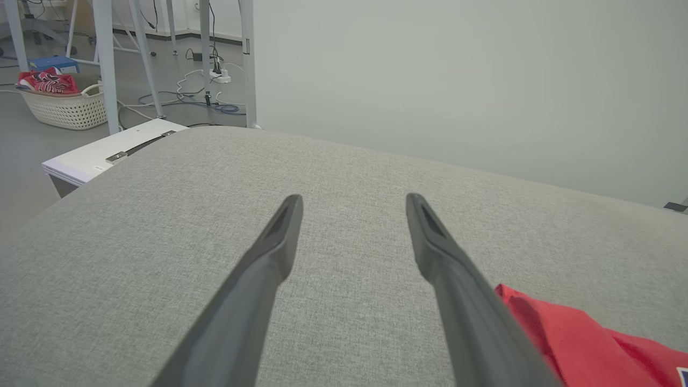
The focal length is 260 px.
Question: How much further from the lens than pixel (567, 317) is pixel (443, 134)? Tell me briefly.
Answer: Seen from the camera, pixel (443, 134) lies further off than pixel (567, 317) by about 48.7 centimeters.

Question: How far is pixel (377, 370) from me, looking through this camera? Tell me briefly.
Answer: From the lens, pixel (377, 370) is about 17.5 centimeters away.

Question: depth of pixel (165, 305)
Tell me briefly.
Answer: Along the camera's viewing axis, pixel (165, 305) is 18.9 centimeters out.

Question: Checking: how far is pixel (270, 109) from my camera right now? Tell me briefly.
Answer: Pixel (270, 109) sits 70.8 centimeters from the camera.

